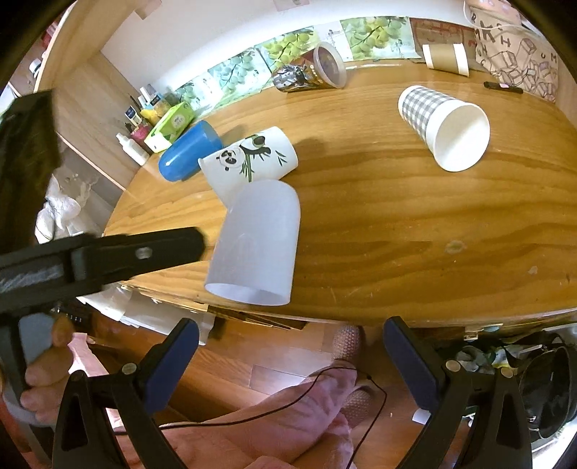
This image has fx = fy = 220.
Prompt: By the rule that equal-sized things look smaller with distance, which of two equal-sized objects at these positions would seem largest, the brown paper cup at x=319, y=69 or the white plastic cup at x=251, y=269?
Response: the white plastic cup

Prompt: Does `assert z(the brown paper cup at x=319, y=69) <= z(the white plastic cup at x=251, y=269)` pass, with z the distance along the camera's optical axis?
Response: no

